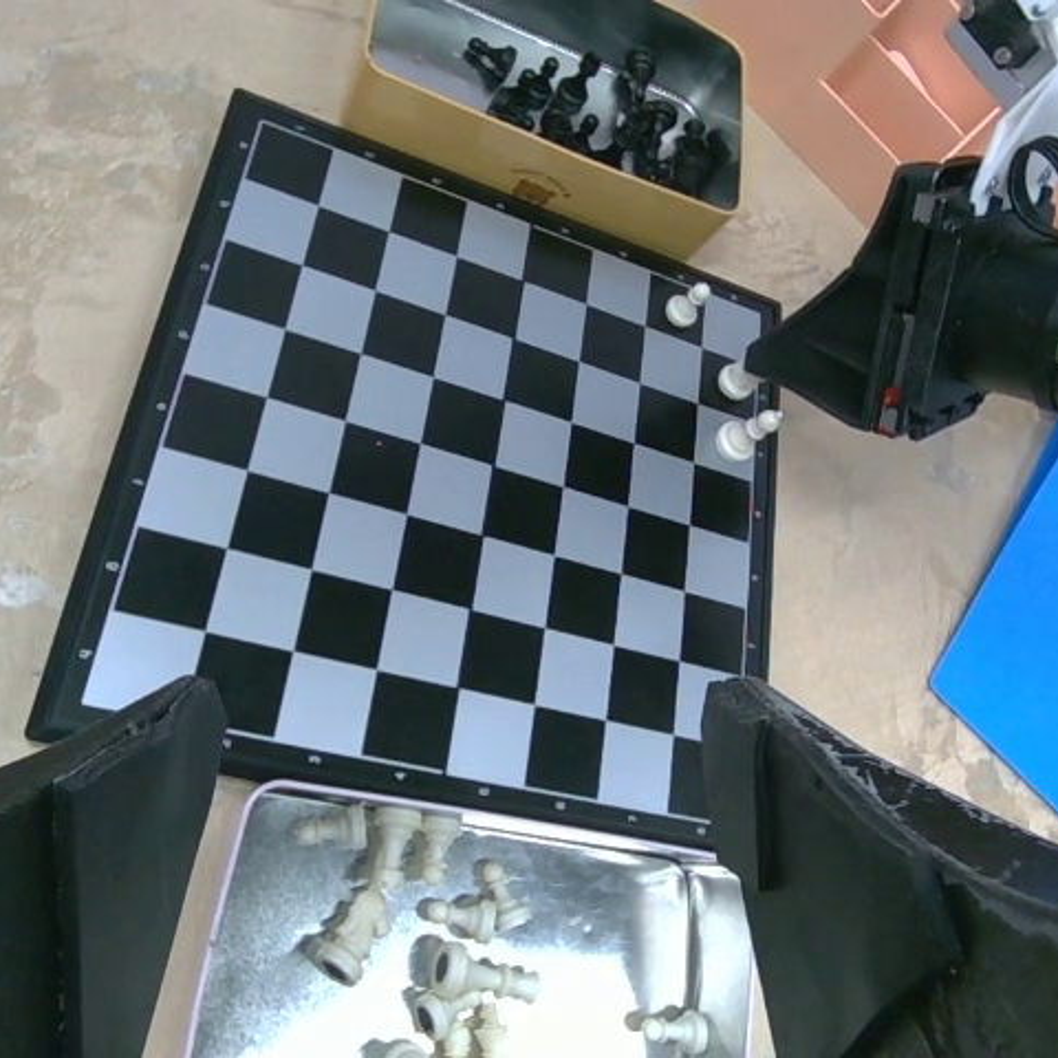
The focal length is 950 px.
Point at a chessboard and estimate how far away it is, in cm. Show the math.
Position in the image: (435, 530)
Edge pixels: (129, 412), (765, 618)
Apparent size = √((765 - 129)² + (618 - 412)²) = 669 px
True size ≈ 27.8 cm
Distance from the camera = focal length · true size / apparent size = 950 · 27.8 / 669 = 39.5 cm
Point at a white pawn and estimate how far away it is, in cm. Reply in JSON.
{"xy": [739, 430], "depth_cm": 44.3}
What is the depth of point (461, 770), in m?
0.35
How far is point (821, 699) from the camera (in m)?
0.45
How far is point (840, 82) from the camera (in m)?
0.53
